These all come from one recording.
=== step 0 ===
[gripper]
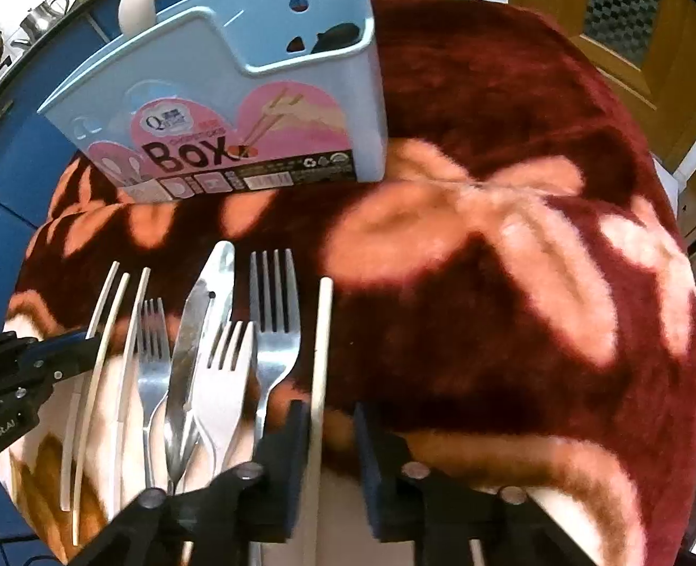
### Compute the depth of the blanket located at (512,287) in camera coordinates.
approximately 12.3 cm

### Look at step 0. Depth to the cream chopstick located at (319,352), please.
approximately 12.3 cm

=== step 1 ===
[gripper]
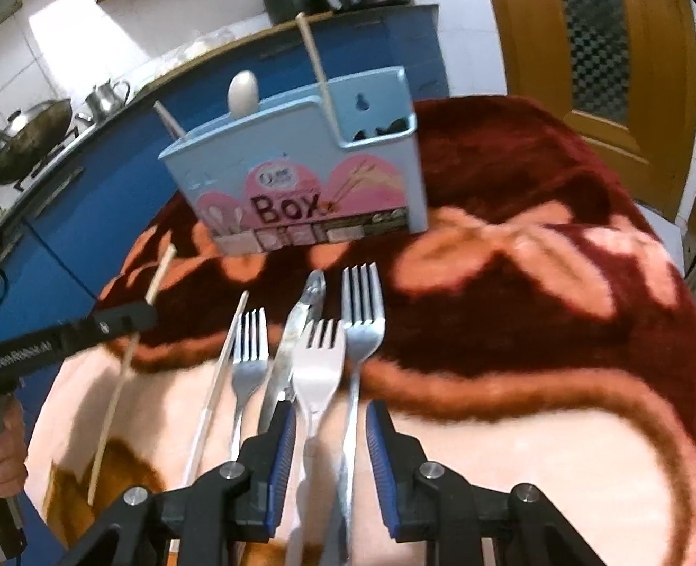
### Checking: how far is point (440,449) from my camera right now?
approximately 12.2 cm

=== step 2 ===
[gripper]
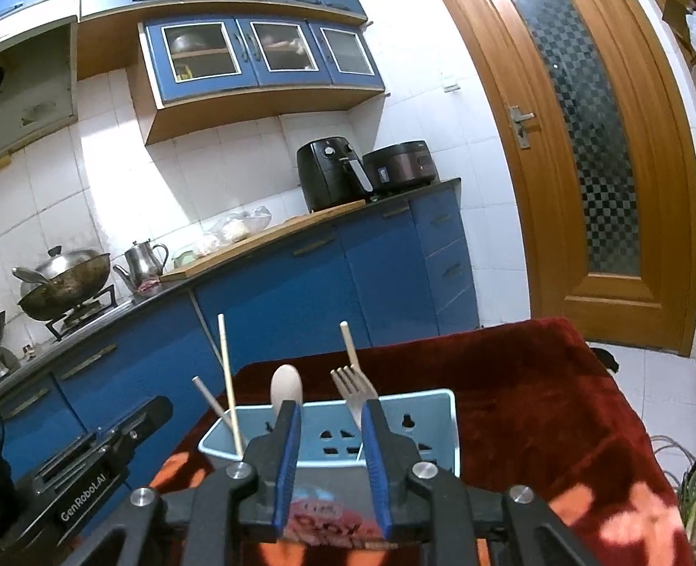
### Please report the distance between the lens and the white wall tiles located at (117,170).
approximately 92.7 cm

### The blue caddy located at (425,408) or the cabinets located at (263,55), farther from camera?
the cabinets

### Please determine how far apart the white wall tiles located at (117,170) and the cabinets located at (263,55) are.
approximately 68.7 cm

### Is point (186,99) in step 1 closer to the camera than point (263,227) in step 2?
yes

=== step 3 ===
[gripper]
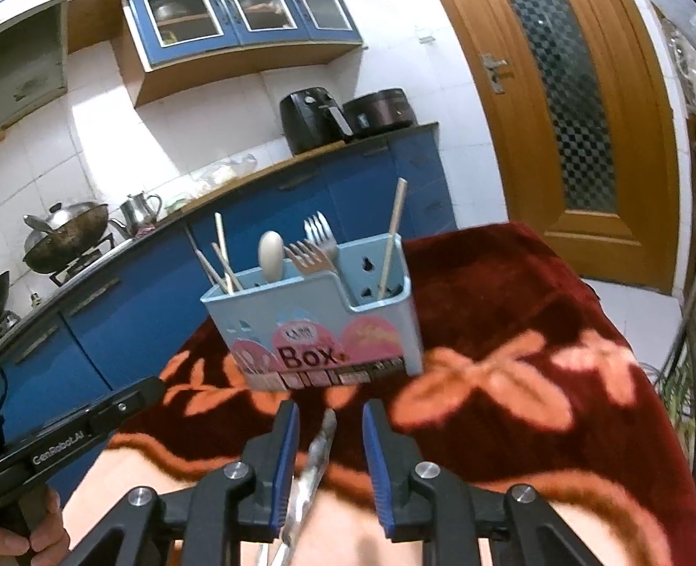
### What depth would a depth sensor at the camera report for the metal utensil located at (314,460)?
approximately 20.9 cm

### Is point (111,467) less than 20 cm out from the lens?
no

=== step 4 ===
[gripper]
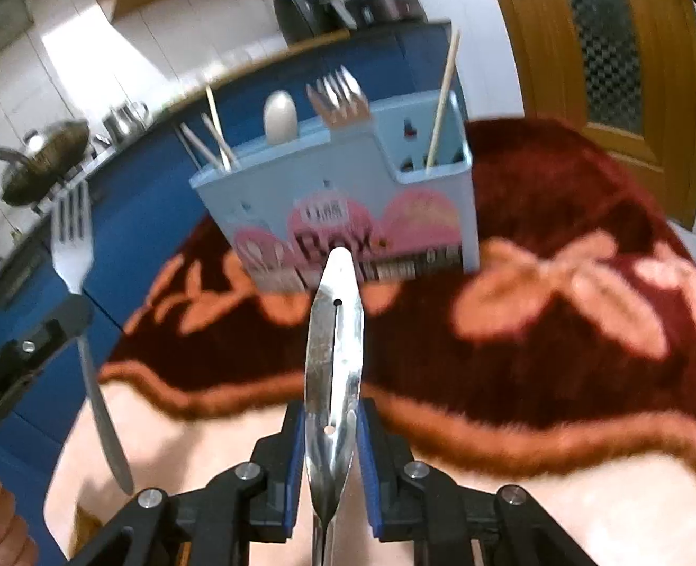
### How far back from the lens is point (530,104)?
approximately 108.3 cm

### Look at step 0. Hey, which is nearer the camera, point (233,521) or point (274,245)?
point (233,521)

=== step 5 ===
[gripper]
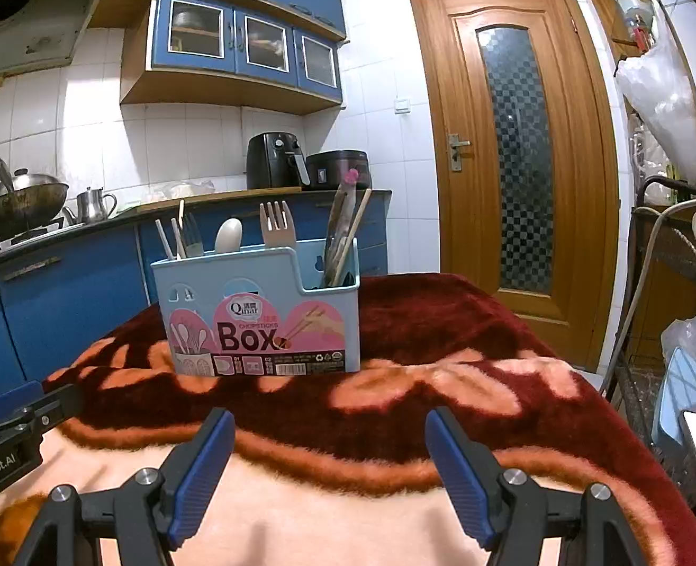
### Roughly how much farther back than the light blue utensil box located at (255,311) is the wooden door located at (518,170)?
approximately 97.8 cm

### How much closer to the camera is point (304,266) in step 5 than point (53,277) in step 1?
18.5 cm

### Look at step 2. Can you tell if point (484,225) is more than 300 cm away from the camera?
no

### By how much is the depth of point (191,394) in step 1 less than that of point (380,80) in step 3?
127.5 cm

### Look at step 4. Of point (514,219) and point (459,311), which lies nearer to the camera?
point (459,311)

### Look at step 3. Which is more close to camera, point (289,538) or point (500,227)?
point (289,538)

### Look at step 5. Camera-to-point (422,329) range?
approximately 34.0 cm

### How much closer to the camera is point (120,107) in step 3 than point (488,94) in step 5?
28.0 cm

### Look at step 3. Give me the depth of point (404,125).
approximately 137.2 cm

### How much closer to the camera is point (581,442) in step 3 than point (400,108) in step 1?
6.0 cm

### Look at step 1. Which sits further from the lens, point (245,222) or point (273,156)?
point (245,222)

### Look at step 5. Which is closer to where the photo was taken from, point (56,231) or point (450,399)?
point (450,399)

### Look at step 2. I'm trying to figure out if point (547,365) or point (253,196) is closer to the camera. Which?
point (547,365)

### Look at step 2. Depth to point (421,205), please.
approximately 124.1 cm

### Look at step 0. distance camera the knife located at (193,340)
approximately 13.4 cm

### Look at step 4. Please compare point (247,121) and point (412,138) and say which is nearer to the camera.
point (412,138)

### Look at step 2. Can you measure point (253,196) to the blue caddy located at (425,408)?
approximately 126.9 cm

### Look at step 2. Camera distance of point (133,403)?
approximately 56.7 cm

